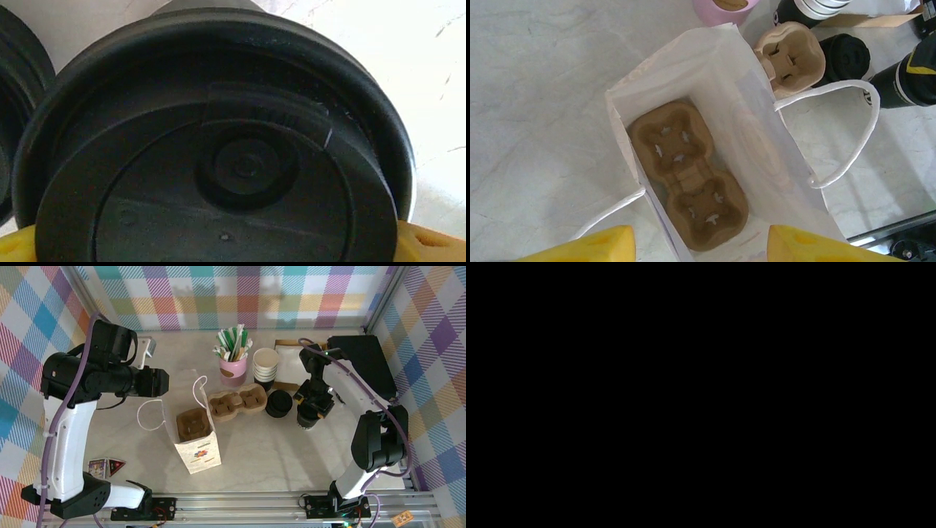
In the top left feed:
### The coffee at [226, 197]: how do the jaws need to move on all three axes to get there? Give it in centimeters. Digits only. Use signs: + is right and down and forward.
+0.2, -2.0, -0.6

